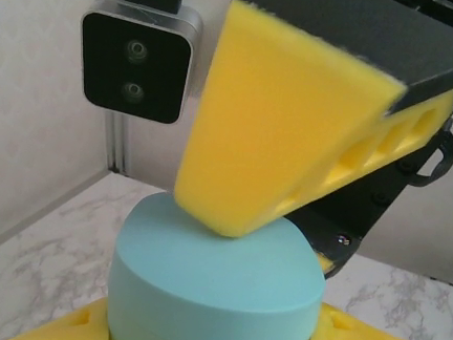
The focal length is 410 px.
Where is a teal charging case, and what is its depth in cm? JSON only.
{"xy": [214, 313], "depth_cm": 5.8}
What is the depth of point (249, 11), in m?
0.07
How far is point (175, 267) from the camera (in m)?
0.07
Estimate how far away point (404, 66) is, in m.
0.07
